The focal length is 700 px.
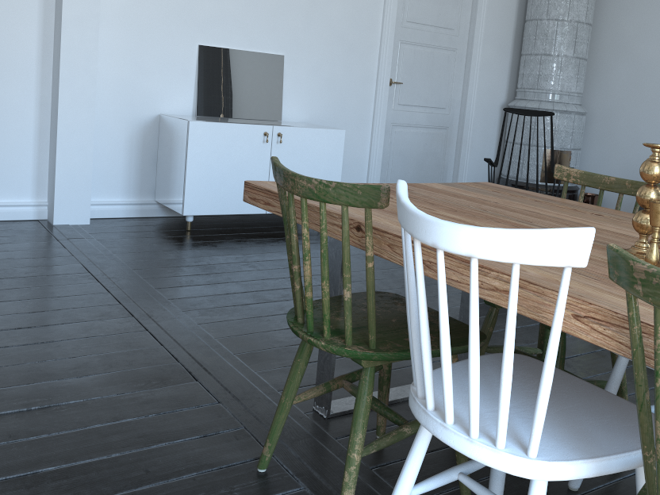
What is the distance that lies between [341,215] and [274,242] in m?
2.94

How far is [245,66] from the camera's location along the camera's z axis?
5.09 metres

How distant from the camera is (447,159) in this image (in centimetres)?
649

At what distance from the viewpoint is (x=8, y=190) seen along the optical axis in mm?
4459

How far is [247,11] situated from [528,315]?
4.35m

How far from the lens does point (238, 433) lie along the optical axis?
2091 mm

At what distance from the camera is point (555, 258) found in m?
1.03

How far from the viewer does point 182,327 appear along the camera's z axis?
2.88 meters

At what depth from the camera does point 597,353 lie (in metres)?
3.02

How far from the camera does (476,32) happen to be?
6213 mm

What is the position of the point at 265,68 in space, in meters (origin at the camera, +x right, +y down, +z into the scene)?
(-0.49, -1.35, 5.18)

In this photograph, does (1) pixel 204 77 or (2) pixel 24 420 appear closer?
(2) pixel 24 420

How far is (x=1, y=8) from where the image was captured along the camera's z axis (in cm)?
417

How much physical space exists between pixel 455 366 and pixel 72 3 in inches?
145

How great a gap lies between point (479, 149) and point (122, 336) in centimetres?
464

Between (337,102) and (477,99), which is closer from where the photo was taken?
(337,102)

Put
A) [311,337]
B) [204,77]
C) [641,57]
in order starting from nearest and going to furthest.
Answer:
[311,337]
[204,77]
[641,57]

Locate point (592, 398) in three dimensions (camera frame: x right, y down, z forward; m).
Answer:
(0.53, 0.30, 1.43)

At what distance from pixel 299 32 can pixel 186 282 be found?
2.58 metres

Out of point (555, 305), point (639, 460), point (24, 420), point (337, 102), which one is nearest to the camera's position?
point (555, 305)

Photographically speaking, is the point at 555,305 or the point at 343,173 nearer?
the point at 555,305

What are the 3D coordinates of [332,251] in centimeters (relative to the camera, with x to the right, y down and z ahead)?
(1, 1, 215)

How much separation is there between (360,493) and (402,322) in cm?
45
